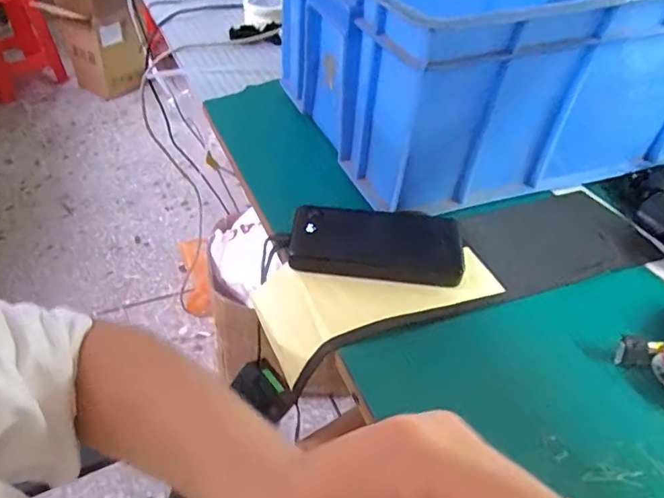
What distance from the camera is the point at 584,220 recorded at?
0.552 m

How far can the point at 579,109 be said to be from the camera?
1.734 feet

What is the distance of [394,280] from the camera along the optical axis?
0.477 metres

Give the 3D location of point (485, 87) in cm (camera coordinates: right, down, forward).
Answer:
(12.7, -13.9, 45.7)

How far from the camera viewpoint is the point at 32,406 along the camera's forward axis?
0.795 ft

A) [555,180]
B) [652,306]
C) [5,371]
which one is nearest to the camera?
[5,371]

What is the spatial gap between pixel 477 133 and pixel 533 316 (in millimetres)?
171

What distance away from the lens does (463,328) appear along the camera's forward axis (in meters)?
0.442

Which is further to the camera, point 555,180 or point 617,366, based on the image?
point 555,180

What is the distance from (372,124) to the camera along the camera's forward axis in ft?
1.706

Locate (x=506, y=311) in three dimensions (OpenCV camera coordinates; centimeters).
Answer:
(14.5, 5.3, 46.2)

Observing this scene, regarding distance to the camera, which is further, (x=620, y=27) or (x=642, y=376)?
(x=620, y=27)

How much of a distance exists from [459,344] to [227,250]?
29.59 inches

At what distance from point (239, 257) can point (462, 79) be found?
0.736m

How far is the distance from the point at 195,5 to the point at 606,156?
858 millimetres

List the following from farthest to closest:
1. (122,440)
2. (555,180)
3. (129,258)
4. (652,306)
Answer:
(129,258)
(555,180)
(652,306)
(122,440)

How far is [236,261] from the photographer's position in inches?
42.88

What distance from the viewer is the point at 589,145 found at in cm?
57.8

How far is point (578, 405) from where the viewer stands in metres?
0.402

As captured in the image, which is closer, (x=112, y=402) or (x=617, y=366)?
(x=112, y=402)

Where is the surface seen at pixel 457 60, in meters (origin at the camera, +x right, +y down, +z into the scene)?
(0.098, -0.151, 0.424)

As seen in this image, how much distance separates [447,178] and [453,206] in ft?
0.128

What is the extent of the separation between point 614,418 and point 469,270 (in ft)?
0.500
